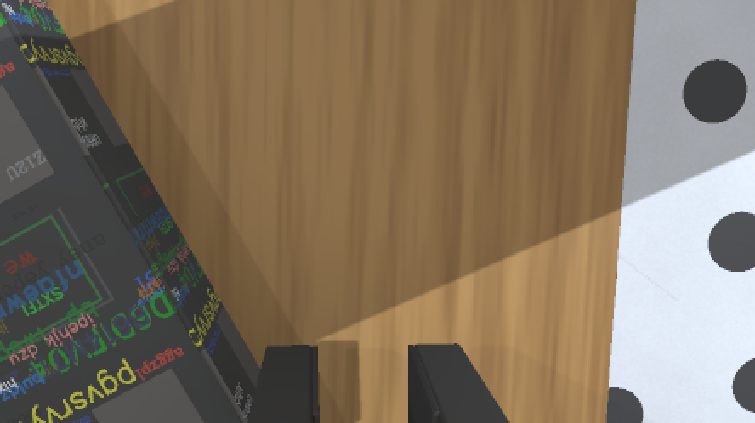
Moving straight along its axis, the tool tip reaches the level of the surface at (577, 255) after 20 mm.
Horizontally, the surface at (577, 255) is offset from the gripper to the right.
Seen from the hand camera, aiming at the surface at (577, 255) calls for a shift up.
